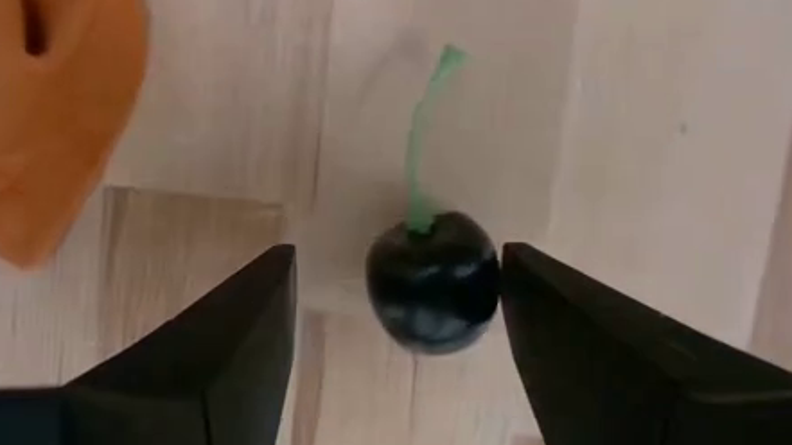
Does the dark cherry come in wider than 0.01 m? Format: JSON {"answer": true}
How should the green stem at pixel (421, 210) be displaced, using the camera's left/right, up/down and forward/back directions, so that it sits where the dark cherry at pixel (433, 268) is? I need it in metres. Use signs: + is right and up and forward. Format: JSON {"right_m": 0.000, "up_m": -0.009, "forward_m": -0.016}
